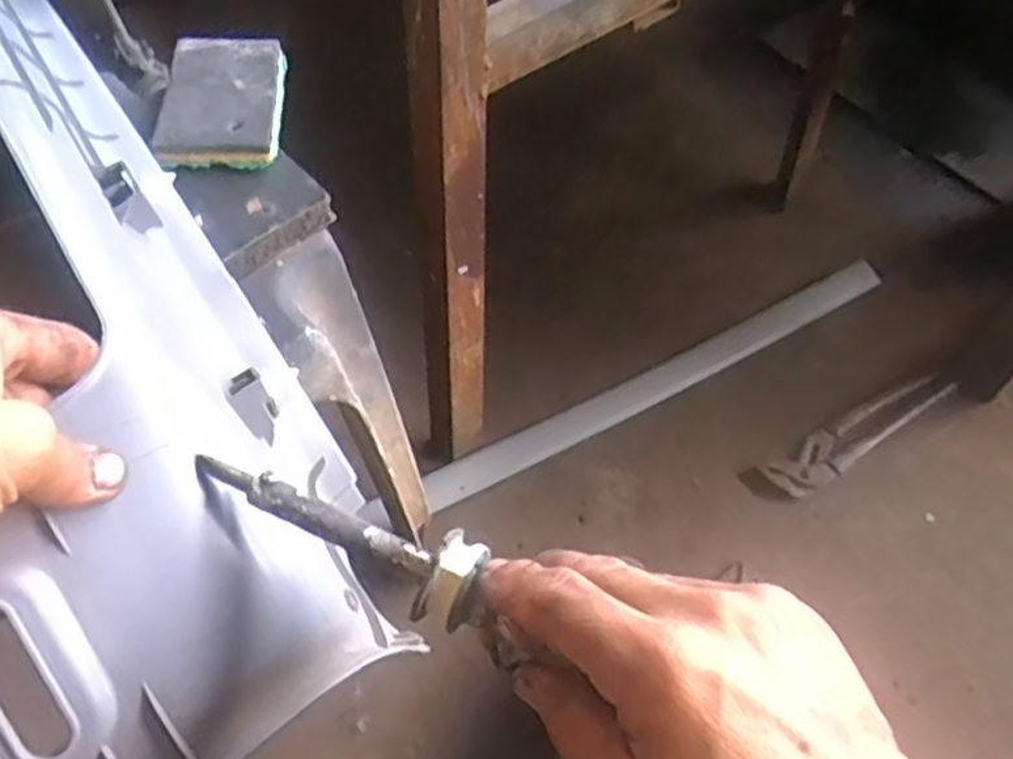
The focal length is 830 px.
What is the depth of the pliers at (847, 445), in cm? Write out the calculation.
Edges: (756, 495), (954, 382)
True size across the view ≈ 23.2 cm
Size in pixels = √((954 − 756)² + (495 − 382)²) = 228 px
Distance = focal length × true size ÷ size in pixels = 830 × 23.2 ÷ 228 = 84.5 cm
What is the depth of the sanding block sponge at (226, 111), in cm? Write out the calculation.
Edges: (161, 103), (284, 103)
True size across the view ≈ 7.4 cm
Size in pixels = 284 − 161 = 123 px
Distance = focal length × true size ÷ size in pixels = 830 × 7.4 ÷ 123 = 49.9 cm
